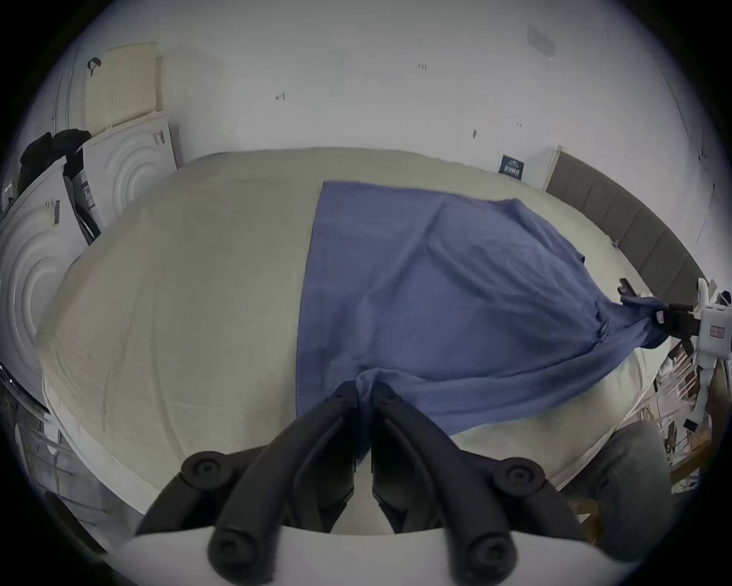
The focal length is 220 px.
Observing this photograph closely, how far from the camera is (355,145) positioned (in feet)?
2.92

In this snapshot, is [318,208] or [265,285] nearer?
[265,285]

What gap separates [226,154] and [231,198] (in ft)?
2.45

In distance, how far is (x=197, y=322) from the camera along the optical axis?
180mm

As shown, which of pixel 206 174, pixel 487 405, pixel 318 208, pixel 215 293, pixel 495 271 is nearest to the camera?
pixel 487 405

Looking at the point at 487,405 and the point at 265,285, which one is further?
the point at 265,285

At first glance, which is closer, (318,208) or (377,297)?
(377,297)

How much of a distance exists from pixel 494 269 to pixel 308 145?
3.334 feet

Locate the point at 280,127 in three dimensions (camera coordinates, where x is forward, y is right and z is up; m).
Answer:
(0.782, -0.411, 0.798)

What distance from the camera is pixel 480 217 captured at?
15.13 inches

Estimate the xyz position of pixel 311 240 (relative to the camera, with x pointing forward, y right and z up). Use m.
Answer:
(0.279, -0.073, 0.072)

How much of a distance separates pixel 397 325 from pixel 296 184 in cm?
39.2

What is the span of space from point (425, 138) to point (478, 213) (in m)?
0.77

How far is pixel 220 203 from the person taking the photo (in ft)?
1.15

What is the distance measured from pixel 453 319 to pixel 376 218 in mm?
198

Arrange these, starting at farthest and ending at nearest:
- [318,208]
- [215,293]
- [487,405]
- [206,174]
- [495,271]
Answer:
[206,174] > [318,208] > [495,271] > [215,293] > [487,405]

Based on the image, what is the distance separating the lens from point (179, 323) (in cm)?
17.4

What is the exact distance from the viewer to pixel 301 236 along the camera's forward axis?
28.4 centimetres

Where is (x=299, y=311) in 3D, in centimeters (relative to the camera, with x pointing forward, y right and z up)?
(20.6, -6.6, -1.7)

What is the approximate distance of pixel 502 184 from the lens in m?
0.74

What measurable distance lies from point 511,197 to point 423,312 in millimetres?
687

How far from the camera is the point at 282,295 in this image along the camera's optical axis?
0.21 m

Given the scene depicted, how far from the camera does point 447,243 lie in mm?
307
